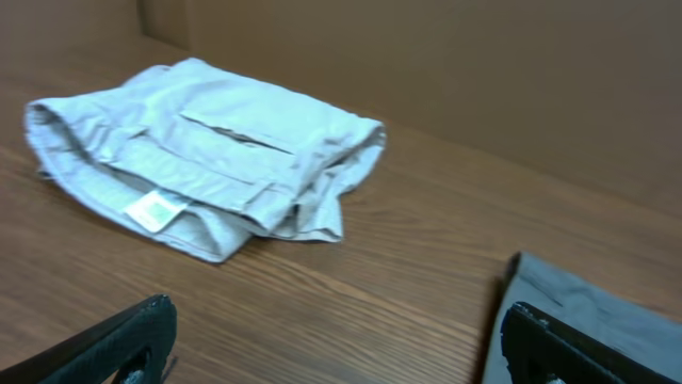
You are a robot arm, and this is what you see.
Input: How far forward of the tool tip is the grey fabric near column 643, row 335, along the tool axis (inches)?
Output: Approximately 5.2 inches.
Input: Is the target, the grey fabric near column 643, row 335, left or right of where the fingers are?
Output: Right.
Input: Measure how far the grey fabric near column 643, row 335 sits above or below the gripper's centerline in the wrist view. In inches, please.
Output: Down: 6.2 inches.
